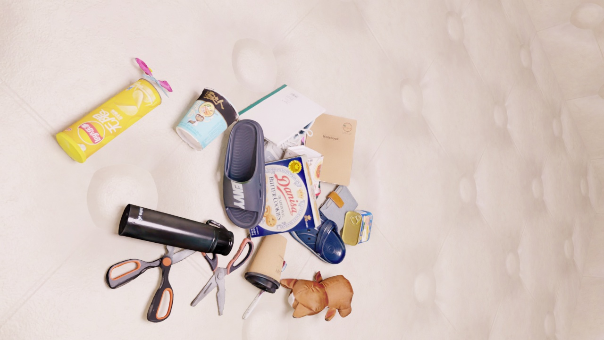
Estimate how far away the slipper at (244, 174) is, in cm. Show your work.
Edges: (244, 119), (244, 228)
Actual size across the line of sight ≈ 26.2 cm
Size in the image = 228 - 119 = 109 px
Focal length ≈ 430 px
Distance from the camera = focal length · actual size / size in the image = 430 · 26.2 / 109 = 103.4 cm
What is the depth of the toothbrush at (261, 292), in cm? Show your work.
Edges: (285, 262), (242, 318)
Actual size across the line of sight ≈ 18.5 cm
Size in the image = √((285 - 242)² + (318 - 262)²) = 71 px
Distance from the camera = focal length · actual size / size in the image = 430 · 18.5 / 71 = 112.0 cm
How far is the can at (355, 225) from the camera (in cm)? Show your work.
Edges: (355, 210), (355, 245)
Actual size across the line of sight ≈ 10.5 cm
Size in the image = 245 - 210 = 35 px
Distance from the camera = focal length · actual size / size in the image = 430 · 10.5 / 35 = 129.0 cm
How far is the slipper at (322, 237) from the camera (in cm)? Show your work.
Edges: (295, 231), (337, 264)
Actual size across the line of sight ≈ 14.9 cm
Size in the image = √((337 - 295)² + (264 - 231)²) = 53 px
Distance from the camera = focal length · actual size / size in the image = 430 · 14.9 / 53 = 120.9 cm
